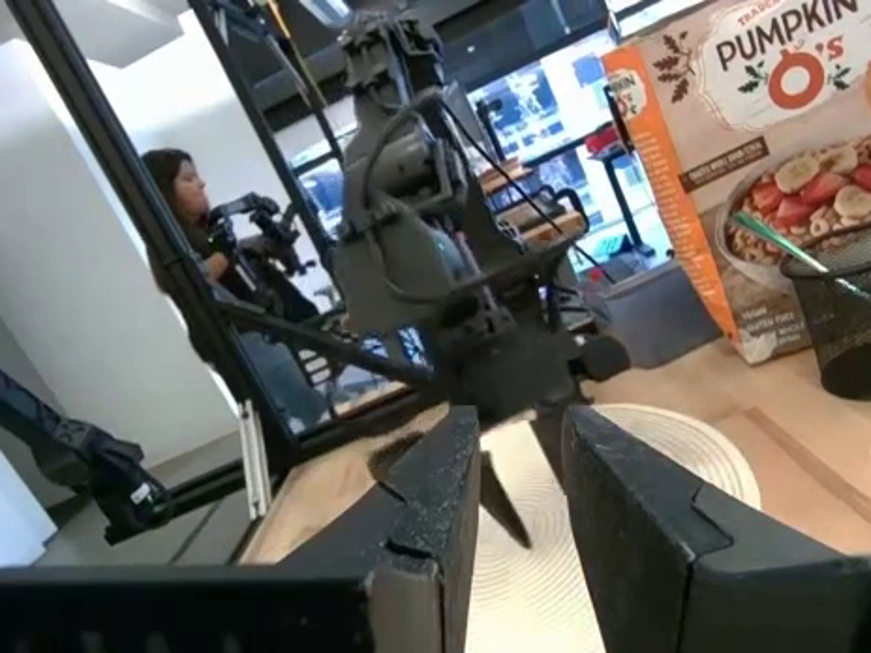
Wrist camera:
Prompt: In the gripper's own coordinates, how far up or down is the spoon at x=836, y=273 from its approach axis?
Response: Shift 0.041 meters down.

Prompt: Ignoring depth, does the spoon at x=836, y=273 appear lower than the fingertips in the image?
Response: No.

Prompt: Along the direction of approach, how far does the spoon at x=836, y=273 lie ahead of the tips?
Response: I'd say 0.282 meters.

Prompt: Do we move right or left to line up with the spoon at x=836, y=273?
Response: Right, no doubt.

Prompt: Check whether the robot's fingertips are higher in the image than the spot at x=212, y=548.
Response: Yes.

